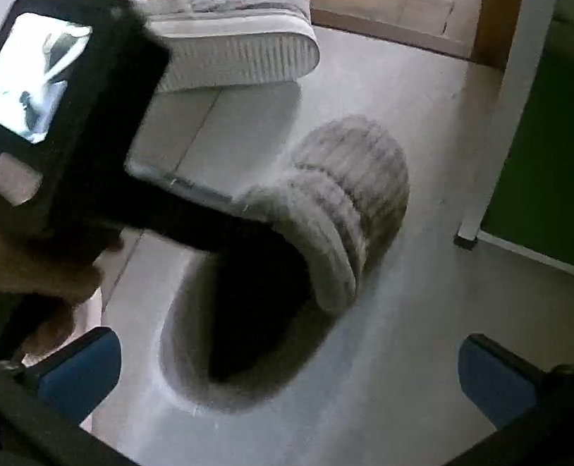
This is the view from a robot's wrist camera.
What is the depth value of point <436, 432> (centimeters)? -> 38.5 cm
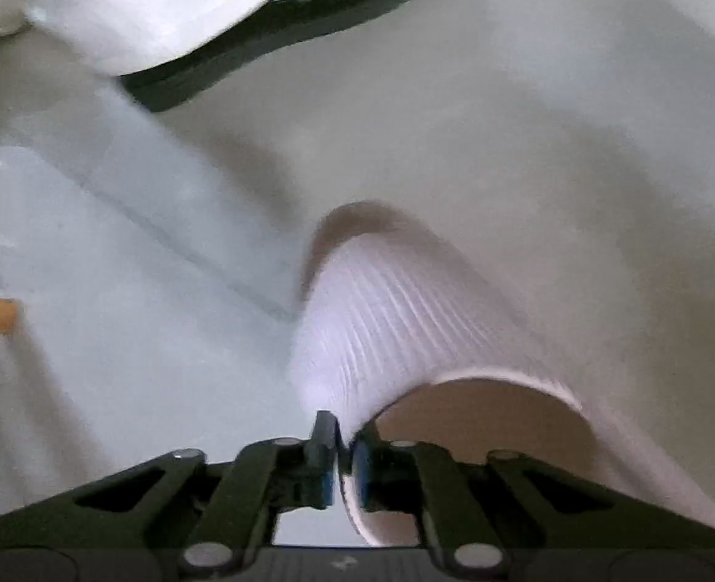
What is the depth value of point <238, 524> (centimeters)? -> 6.1 cm
